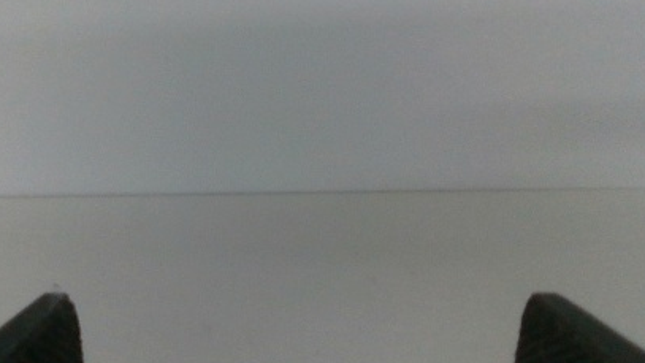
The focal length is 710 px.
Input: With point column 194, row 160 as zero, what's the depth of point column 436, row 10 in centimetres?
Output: -11.4 cm
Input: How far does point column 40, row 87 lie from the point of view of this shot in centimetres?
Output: 56.3 cm
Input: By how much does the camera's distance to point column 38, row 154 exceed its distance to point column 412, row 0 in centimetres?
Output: 12.3 cm
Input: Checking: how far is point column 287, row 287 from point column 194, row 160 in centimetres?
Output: 14.0 cm
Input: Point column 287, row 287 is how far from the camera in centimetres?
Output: 56.2 cm
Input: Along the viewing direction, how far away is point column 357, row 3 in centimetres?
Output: 49.7 cm
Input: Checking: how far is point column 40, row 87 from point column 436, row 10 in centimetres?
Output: 31.6 cm
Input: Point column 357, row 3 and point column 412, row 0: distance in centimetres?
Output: 3.7 cm
